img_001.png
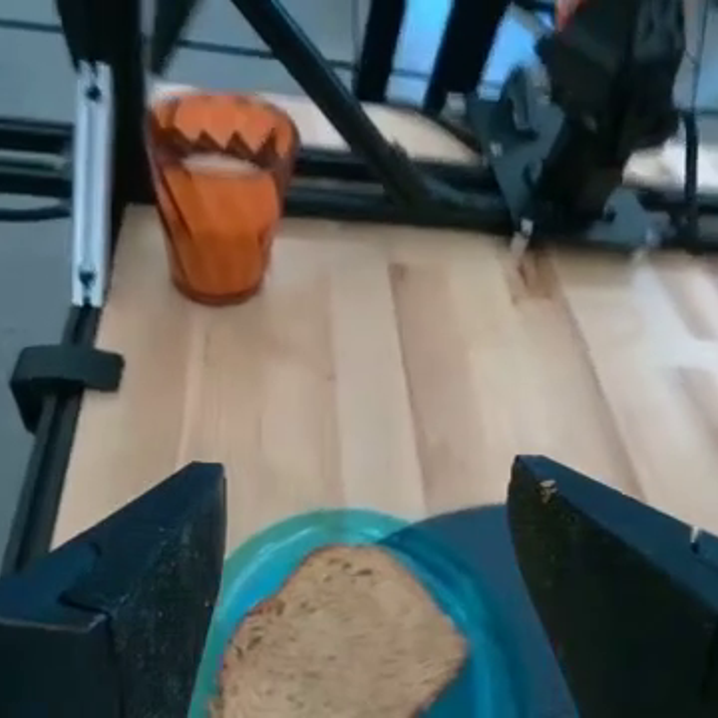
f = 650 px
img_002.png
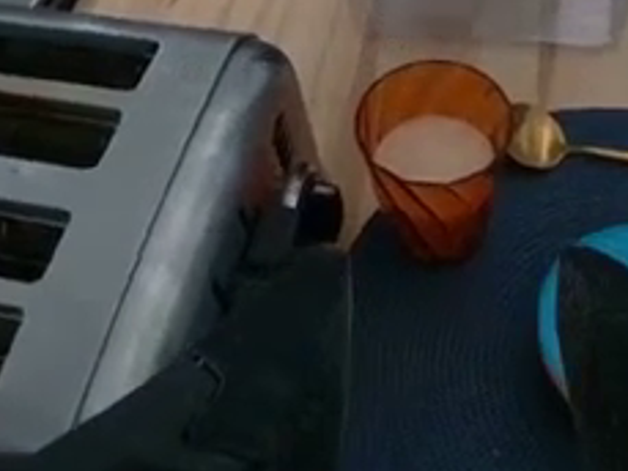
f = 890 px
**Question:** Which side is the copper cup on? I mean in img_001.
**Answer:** left

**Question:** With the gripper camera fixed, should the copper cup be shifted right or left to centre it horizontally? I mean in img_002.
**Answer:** left

